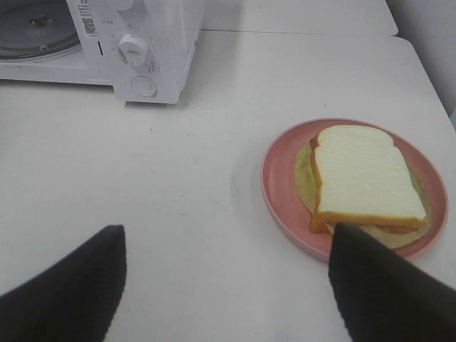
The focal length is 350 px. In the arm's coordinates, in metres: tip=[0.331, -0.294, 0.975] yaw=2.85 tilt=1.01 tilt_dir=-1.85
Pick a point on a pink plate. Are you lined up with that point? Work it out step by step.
Pink plate: at (280, 187)
Where the gripper would land if lowered straight down: below the image
Error right in the image ≈ 0.068 m
Error up in the image ≈ 0.184 m
Image right, in the arm's axes = (cos(yaw), sin(yaw)) = (cos(2.85), sin(2.85)) = (-0.958, 0.287)
Image up, in the arm's axes = (-sin(yaw), cos(yaw)) = (-0.287, -0.958)
Move = error right * image right + error up * image up = 0.068 * (-0.958, 0.287) + 0.184 * (-0.287, -0.958) = (-0.118, -0.157) m
Target = tip + move = (0.331, -0.294) + (-0.118, -0.157) = (0.213, -0.451) m
Length of the move = sqrt((-0.118)^2 + (-0.157)^2) = 0.196 m
Lined up (within 0.02 m)? 0.196 >= 0.02, so no
